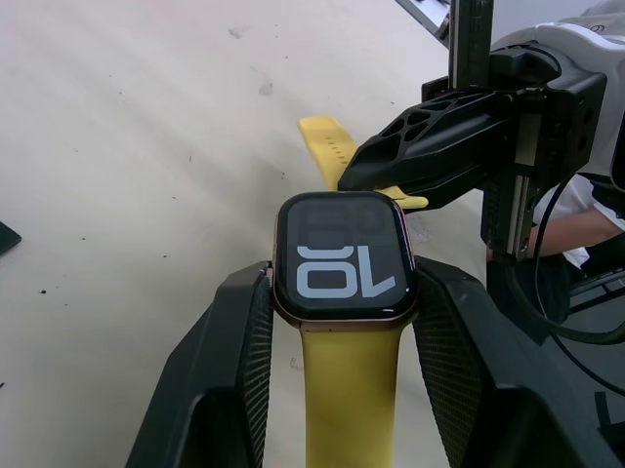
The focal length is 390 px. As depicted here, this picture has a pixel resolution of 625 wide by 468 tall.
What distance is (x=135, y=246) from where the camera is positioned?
0.510 ft

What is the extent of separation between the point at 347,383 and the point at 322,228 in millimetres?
38

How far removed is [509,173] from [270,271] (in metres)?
0.11

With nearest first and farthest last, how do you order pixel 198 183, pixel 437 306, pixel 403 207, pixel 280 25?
pixel 437 306 → pixel 403 207 → pixel 198 183 → pixel 280 25

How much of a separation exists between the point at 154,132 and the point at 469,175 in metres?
0.15

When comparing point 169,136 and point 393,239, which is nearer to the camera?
point 393,239

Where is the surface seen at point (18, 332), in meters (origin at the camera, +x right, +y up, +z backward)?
(-0.093, -0.032, -0.121)

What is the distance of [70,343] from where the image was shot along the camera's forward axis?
0.13 meters

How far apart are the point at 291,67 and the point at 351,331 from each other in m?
0.25

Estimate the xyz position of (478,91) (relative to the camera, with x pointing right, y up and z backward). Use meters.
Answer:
(0.060, 0.051, -0.134)

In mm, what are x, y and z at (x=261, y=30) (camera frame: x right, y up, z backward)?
(-36, 158, -294)

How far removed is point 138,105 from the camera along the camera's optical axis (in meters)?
0.19

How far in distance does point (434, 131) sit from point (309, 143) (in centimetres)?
6.4

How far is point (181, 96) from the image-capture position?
0.700 ft

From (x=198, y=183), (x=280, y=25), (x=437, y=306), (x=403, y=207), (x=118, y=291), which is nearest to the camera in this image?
(x=437, y=306)

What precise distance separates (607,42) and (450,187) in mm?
89

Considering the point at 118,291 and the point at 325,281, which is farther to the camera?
the point at 118,291

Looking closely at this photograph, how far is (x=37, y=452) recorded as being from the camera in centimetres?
10.9

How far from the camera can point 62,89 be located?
0.18m

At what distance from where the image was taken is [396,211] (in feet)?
0.34

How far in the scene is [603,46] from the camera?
13.8 centimetres

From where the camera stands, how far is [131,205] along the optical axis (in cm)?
16.4

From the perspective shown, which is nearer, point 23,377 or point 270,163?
point 23,377
